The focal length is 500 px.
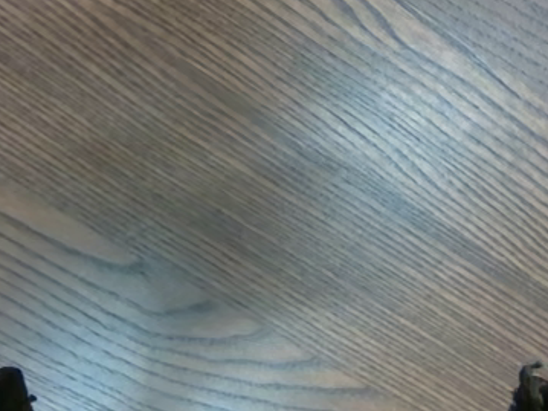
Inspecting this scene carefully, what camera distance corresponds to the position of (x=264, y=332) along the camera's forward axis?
0.248 meters

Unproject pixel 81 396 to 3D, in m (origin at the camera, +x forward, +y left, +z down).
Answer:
(0.252, 0.099, 0.099)

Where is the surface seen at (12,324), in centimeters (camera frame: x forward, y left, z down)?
(24.4, 13.0, 5.9)

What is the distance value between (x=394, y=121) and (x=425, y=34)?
0.040m

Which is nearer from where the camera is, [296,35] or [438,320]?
[296,35]

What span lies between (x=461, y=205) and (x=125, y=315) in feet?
0.567

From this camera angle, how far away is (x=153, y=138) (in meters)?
0.229

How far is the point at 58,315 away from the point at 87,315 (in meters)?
0.014

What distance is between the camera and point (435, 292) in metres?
0.246

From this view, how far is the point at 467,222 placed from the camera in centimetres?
24.0

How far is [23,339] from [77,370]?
3.1cm

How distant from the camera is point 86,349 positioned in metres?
0.247

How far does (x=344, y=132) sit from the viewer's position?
9.09 inches

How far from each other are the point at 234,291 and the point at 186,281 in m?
0.024

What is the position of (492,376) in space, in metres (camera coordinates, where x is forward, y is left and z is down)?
(0.255, -0.114, 0.089)

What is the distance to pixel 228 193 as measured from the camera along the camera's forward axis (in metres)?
0.235

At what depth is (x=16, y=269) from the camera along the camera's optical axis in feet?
0.784

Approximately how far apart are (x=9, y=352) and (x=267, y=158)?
16.3cm

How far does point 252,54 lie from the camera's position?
224 mm

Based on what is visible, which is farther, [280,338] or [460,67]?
[280,338]
